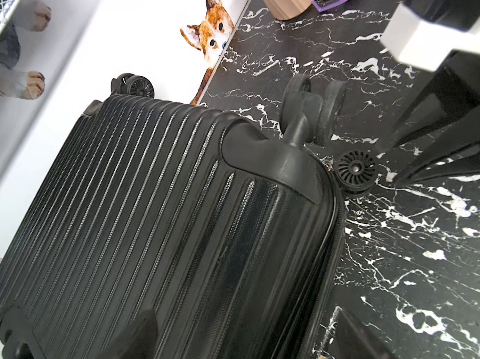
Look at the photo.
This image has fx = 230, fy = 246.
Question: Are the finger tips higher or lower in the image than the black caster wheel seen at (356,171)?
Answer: Lower.

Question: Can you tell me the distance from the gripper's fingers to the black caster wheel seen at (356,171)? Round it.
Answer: ~12 inches.

